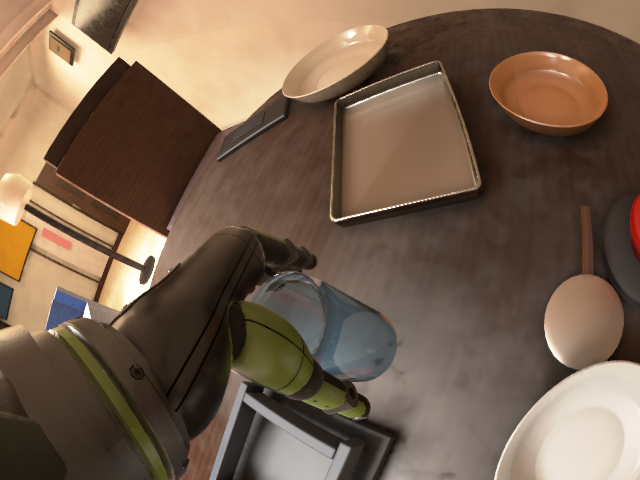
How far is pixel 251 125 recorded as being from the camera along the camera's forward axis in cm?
62.8

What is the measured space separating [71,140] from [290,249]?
3.660 ft

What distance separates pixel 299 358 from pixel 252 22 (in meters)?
2.058

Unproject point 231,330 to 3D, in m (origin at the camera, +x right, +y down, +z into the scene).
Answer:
(-0.030, 0.031, 0.089)

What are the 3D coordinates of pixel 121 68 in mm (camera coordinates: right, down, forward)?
(-824, -712, 789)

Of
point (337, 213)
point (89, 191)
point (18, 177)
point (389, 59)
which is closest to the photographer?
point (337, 213)

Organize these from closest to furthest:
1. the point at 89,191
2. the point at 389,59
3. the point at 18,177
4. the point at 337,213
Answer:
the point at 337,213 → the point at 389,59 → the point at 89,191 → the point at 18,177

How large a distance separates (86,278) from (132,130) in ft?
15.520

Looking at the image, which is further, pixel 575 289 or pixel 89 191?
pixel 89 191

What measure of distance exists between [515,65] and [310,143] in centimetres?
35.8

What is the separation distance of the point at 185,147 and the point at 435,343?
119.6 cm

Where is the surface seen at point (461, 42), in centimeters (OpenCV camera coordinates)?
(25.6, -35.8, 36.8)

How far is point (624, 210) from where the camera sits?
0.140 m

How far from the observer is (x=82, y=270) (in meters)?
3.736

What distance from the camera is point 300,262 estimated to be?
195 millimetres

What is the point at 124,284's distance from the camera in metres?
3.144

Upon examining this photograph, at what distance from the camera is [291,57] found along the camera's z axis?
1.675 meters

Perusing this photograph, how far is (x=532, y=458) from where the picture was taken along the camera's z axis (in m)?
0.123

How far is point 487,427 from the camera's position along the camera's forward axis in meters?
0.162

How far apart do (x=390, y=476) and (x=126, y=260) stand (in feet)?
10.326

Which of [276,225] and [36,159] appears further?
[36,159]

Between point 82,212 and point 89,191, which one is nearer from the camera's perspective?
point 89,191

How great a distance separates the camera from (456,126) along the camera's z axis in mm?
290
